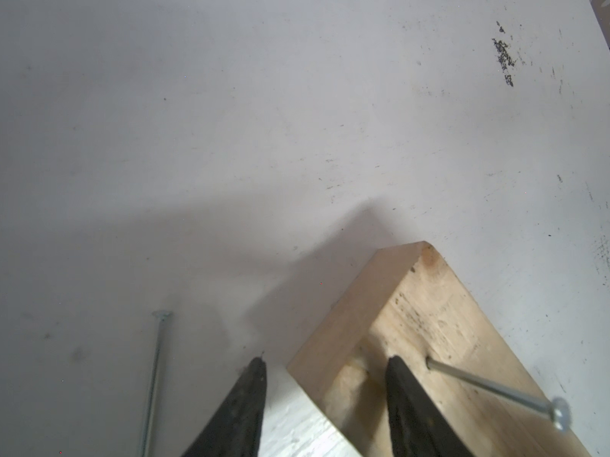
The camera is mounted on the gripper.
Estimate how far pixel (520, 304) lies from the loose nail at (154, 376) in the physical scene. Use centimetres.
Approx. 23.6 centimetres.
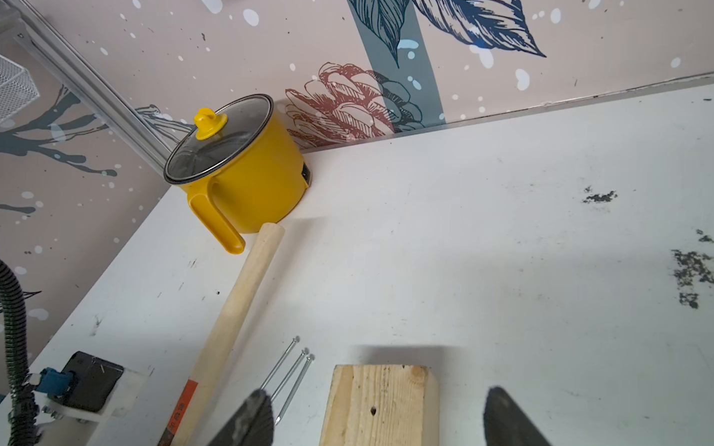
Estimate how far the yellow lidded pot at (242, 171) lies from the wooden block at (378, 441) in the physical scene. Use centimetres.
Approx. 32.4 centimetres.
